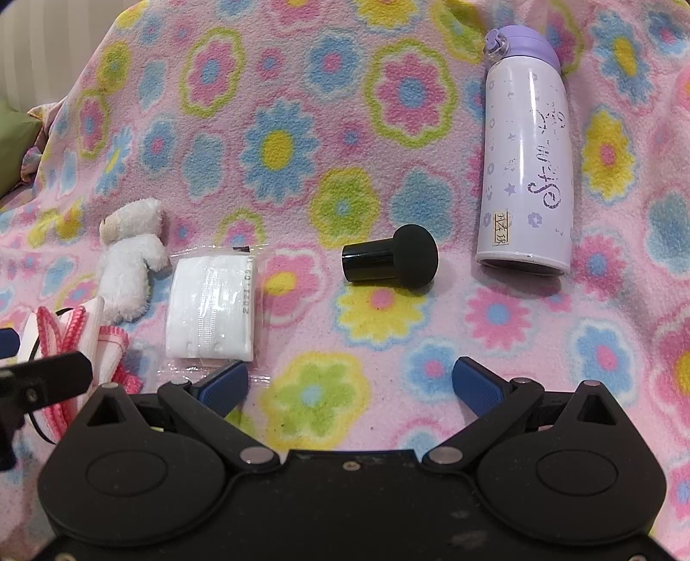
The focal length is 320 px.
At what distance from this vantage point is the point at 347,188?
0.720 feet

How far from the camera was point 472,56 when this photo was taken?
0.632 feet

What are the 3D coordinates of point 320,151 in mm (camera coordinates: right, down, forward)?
(-24, -96, 215)

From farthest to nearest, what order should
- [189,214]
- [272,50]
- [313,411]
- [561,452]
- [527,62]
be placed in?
1. [189,214]
2. [272,50]
3. [527,62]
4. [313,411]
5. [561,452]

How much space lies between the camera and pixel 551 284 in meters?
0.181

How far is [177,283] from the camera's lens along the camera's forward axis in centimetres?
15.8

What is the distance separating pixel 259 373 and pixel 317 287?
70mm

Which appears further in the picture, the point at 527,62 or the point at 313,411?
the point at 527,62

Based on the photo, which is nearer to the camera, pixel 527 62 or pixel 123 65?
pixel 527 62

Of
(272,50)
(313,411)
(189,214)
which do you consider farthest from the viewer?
(189,214)

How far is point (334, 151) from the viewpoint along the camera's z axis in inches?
8.42

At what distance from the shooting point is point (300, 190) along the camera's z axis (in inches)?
8.87

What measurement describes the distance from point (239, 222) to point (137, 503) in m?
0.226

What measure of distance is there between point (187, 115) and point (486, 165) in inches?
9.40

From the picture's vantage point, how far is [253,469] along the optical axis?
5.1 centimetres

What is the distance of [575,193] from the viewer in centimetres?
17.8

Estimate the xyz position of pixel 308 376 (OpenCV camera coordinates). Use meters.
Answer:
(-0.022, 0.043, 0.150)

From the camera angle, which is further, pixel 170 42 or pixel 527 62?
pixel 170 42

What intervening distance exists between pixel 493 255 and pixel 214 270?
0.154m

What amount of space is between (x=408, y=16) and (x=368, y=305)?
213 mm

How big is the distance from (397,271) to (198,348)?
0.382 ft

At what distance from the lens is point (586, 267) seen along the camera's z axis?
16.9 cm

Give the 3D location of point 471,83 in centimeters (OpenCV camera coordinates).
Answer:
(8.9, -15.3, 19.7)
